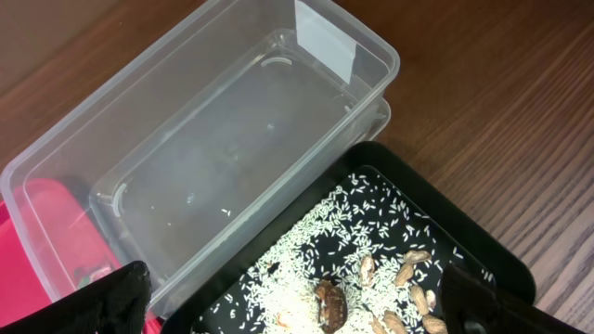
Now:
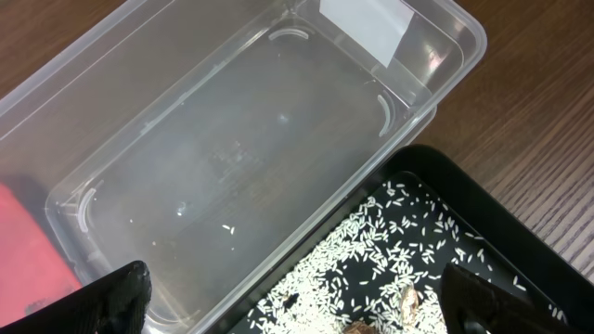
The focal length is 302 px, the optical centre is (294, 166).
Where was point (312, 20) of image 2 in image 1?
[294, 50]
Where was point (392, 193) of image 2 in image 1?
[355, 182]
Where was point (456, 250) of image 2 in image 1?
[406, 227]
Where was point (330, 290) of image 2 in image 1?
[305, 259]
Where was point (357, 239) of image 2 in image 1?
[327, 219]
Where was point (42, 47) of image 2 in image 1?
[90, 79]
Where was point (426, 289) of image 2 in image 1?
[381, 257]
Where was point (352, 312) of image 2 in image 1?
[321, 276]
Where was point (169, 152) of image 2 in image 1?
[182, 155]
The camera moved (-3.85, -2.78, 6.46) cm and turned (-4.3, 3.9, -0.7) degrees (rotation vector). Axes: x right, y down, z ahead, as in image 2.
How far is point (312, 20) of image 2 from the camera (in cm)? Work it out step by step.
Match in image 1: (294, 50)
Lens distortion: small
Corrected for the turn = (294, 50) rotated by (4.3, -3.9, 0.7) degrees = (275, 23)
Disparity in x = 275 - 312 = -37 px
Pixels from centre = 275 - 294 = -19 px
Depth = (focal length × move right - pixels from centre × move ahead) / disparity = (302 × (-3.85) - (-19) × 6.46) / (-37) = (-1162.7 - (-122.74)) / (-37) = -1039.96 / (-37) = 28.1 cm
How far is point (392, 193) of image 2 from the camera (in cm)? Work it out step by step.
Match in image 1: (355, 182)
Lens distortion: small
Corrected for the turn = (355, 182) rotated by (4.3, -3.9, 0.7) degrees = (334, 160)
Disparity in x = 334 - 392 = -58 px
Pixels from centre = 334 - 294 = 40 px
Depth = (focal length × move right - pixels from centre × move ahead) / disparity = (302 × (-3.85) - 40 × 6.46) / (-58) = (-1162.7 - 258.4) / (-58) = -1421.1 / (-58) = 24.5 cm
